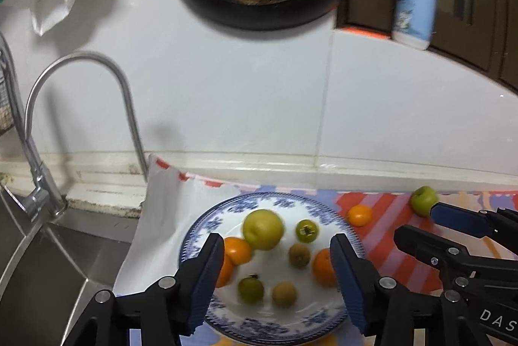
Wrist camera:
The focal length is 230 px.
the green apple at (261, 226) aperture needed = 4.6 cm
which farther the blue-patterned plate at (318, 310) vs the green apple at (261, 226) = the green apple
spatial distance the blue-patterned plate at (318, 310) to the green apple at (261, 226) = 11.0 cm
